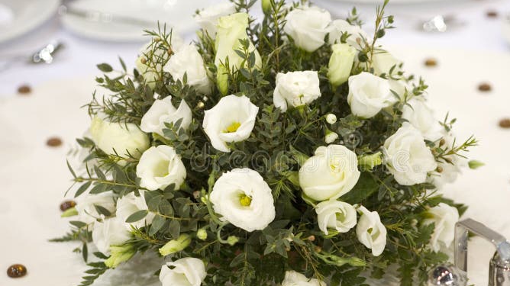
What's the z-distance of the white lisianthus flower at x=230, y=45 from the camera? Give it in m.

1.04 meters.

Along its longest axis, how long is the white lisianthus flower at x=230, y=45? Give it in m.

0.07 meters.

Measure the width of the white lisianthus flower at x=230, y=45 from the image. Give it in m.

0.04 meters.

